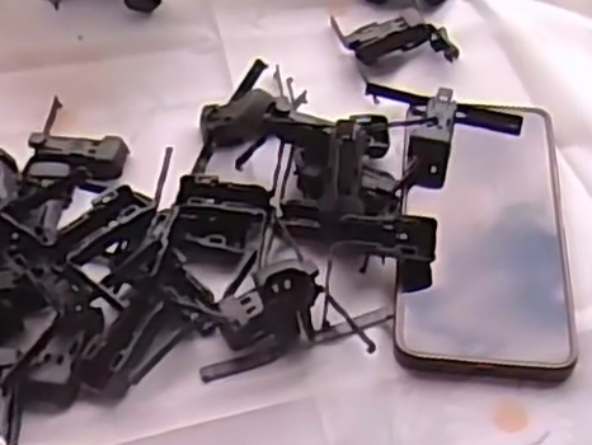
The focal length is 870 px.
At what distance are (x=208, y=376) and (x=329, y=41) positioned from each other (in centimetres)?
23.7

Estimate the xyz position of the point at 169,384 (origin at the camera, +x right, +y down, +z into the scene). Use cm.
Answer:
(-5.3, 6.7, 36.6)

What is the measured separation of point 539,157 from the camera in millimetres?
445

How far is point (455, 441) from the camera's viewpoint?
1.138 feet

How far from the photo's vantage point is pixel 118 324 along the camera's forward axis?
1.232 ft

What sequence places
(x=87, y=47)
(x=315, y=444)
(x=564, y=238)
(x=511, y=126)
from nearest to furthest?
(x=315, y=444) → (x=564, y=238) → (x=511, y=126) → (x=87, y=47)

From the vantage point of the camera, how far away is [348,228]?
395mm

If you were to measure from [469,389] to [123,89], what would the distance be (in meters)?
0.258

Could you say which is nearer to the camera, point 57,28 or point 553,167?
point 553,167

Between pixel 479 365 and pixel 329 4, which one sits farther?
pixel 329 4

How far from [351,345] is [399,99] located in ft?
0.524

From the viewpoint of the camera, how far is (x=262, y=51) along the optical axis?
513 millimetres

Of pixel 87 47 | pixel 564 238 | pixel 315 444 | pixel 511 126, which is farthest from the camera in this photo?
pixel 87 47

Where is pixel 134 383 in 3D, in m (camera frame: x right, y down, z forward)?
(-0.066, 0.066, 0.361)

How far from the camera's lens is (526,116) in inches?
18.19

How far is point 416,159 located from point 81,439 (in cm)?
20.3

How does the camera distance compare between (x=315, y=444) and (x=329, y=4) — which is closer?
(x=315, y=444)

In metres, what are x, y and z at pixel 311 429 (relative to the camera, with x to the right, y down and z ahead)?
(0.006, 0.081, 0.345)

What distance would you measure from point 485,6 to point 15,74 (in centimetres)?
28.2

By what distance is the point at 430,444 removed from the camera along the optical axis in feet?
1.138

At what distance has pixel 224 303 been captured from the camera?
37.8 centimetres

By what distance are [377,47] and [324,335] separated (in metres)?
0.193

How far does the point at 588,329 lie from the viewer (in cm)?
37.5
